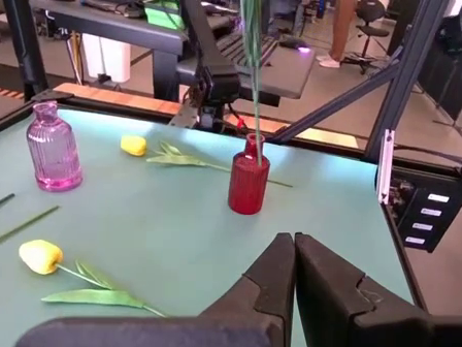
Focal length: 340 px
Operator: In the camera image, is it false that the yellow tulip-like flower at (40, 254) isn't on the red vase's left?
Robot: Yes
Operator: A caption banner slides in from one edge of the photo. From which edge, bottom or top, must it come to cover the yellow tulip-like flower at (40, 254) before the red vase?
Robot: Bottom
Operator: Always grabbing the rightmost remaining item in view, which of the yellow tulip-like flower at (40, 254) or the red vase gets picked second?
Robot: The yellow tulip-like flower
